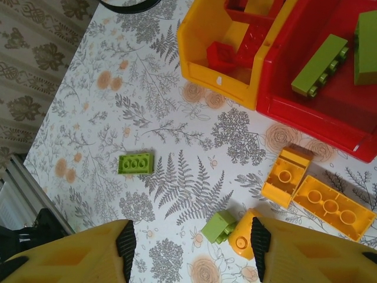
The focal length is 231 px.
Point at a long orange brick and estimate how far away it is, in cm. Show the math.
Position in the image: (331, 208)
Opposite edges: (325, 222), (342, 194)
Size in the image = sqrt((342 - 325)^2 + (222 - 194)^2) = 33 px
Physical size: about 3.1 cm
Distance = focal length * physical size / size in the image = 231 * 3.1 / 33 = 21.7 cm
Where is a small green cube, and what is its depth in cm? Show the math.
Position in the image: (218, 225)
Opposite edges: (209, 240), (230, 213)
Size in the image = sqrt((230 - 209)^2 + (240 - 213)^2) = 34 px
Physical size: about 4.1 cm
Distance = focal length * physical size / size in the image = 231 * 4.1 / 34 = 27.9 cm
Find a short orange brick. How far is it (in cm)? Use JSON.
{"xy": [287, 176], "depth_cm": 24.4}
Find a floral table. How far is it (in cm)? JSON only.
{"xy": [88, 118], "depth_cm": 46.1}
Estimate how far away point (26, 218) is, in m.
0.498
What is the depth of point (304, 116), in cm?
22.6
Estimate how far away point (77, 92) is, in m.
0.498
